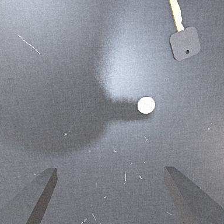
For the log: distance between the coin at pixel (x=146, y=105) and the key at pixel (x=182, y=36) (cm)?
7.8 centimeters.

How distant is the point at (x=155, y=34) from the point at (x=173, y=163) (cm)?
15.5 centimeters.

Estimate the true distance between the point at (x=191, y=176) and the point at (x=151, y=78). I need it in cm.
14.3 centimeters.

